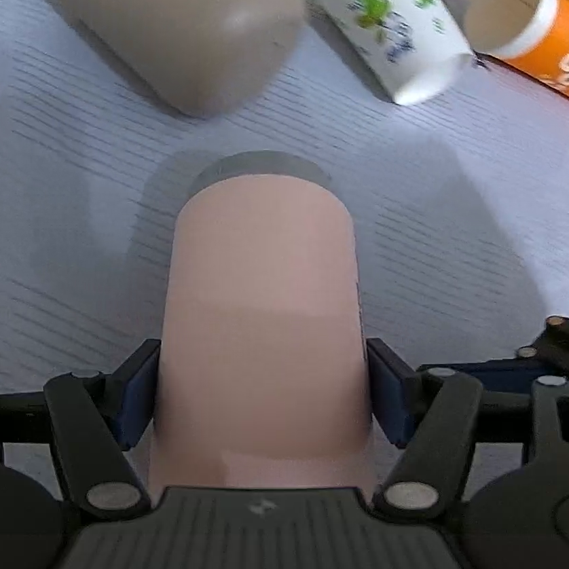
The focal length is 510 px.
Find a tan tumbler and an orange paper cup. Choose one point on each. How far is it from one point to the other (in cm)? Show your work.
Tan tumbler: pixel (261, 368), depth ≈ 11.6 cm
Orange paper cup: pixel (522, 22), depth ≈ 27.7 cm
Gap across the image ≈ 24.1 cm
Depth gap = 27.7 - 11.6 = 16.1 cm
Total distance = sqrt(gap across the image^2 + depth gap^2) = sqrt(24.1^2 + 16.1^2) = 29.0 cm
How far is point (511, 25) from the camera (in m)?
0.289
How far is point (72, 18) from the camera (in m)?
0.238
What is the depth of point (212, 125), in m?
0.231
